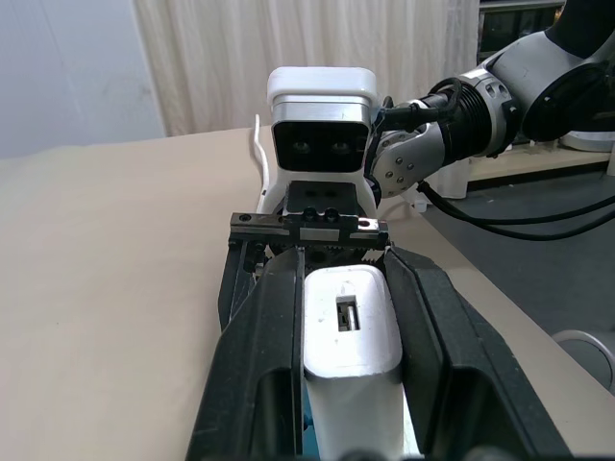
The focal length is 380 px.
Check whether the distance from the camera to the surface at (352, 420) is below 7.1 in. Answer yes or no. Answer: Yes
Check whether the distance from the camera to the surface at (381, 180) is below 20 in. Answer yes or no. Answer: Yes
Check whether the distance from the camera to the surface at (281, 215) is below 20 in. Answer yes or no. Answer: Yes
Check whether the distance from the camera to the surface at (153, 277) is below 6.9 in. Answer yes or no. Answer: No
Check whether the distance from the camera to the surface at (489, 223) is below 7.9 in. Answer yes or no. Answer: No
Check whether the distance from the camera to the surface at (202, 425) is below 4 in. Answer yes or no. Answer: Yes
